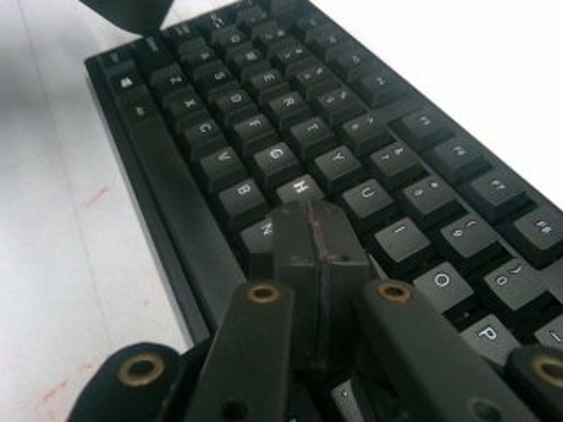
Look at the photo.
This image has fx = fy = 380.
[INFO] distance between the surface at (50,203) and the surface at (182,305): 3.4 in
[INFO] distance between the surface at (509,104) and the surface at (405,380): 7.1 in
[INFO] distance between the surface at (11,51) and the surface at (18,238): 5.7 in
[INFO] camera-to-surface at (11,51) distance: 9.0 in
